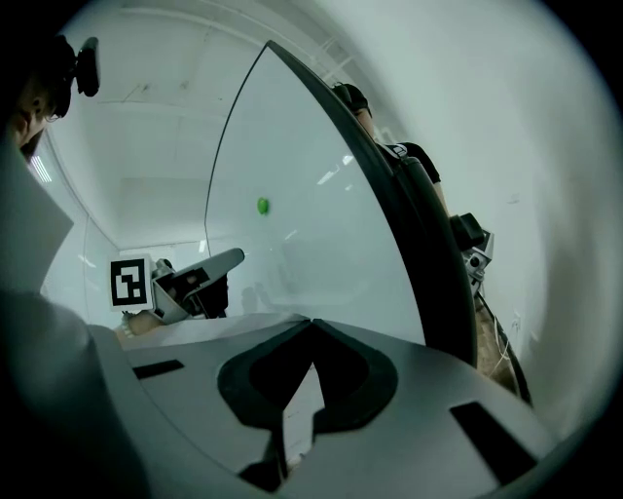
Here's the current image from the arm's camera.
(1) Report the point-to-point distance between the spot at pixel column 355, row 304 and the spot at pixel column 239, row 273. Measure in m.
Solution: Best guess: 0.385 metres.
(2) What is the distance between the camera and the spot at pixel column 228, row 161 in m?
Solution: Estimated at 0.406 metres.
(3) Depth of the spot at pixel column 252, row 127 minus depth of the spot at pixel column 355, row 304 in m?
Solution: Around 0.124 metres, I think.
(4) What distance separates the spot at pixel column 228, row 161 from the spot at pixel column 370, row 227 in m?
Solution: Roughly 0.514 metres.
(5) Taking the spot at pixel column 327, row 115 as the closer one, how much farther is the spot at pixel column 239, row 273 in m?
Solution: It's 0.290 metres farther away.
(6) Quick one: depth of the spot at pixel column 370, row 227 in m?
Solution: Somewhere near 0.113 metres.
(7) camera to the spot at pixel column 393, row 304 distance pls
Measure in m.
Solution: About 0.106 metres.
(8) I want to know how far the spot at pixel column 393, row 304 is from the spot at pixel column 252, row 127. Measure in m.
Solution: approx 0.401 metres
